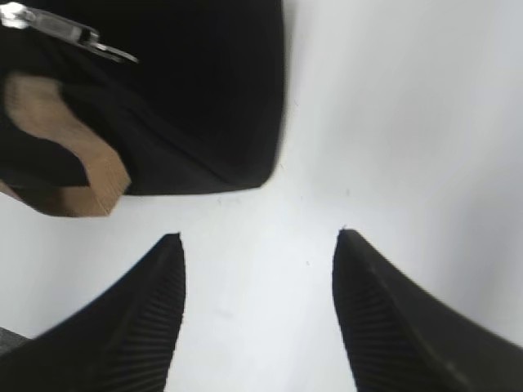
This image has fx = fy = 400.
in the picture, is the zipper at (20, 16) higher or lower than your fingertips Higher.
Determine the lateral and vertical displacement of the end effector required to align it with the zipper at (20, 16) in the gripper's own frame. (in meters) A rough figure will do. 0.09 m left / 0.07 m up.
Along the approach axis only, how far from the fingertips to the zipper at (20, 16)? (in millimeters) 73 mm.
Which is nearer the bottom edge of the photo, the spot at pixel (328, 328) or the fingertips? The spot at pixel (328, 328).
